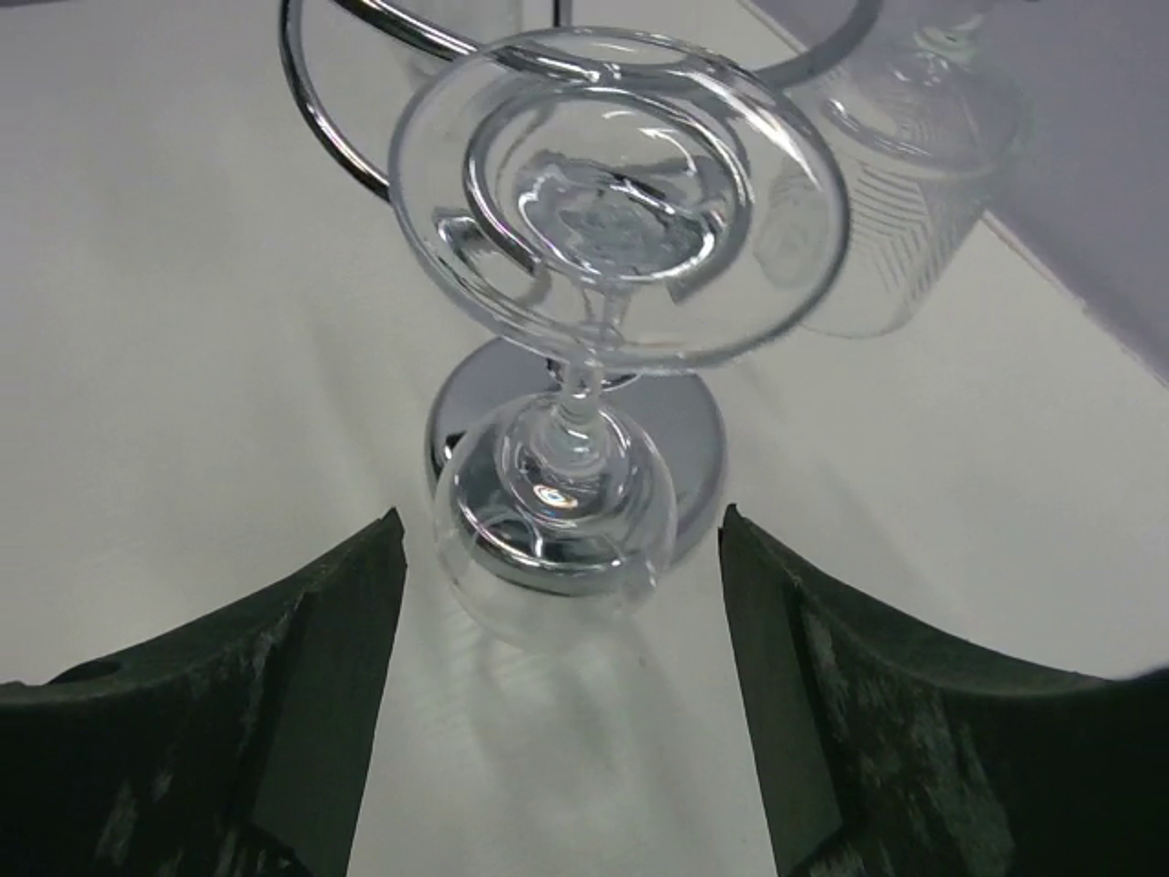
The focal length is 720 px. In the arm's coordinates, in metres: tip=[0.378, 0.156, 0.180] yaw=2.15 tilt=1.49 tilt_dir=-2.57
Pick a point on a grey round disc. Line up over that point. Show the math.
Grey round disc: at (676, 410)
Where the gripper would land: (537, 733)
Gap right in the image ≈ 0.063 m
Gap up in the image ≈ 0.145 m
Image right, in the arm's axes = (cos(yaw), sin(yaw)) = (cos(2.15), sin(2.15)) = (-0.547, 0.837)
Image up, in the arm's axes = (-sin(yaw), cos(yaw)) = (-0.837, -0.547)
Move = gap right · image right + gap up · image up = 0.063 · (-0.547, 0.837) + 0.145 · (-0.837, -0.547) = (-0.156, -0.027) m
New position = tip + move = (0.378, 0.156) + (-0.156, -0.027) = (0.222, 0.129) m
Distance to move = √((-0.156)² + (-0.027)²) = 0.158 m
Already lined up (within 0.02 m)? 0.158 ≥ 0.02, so no
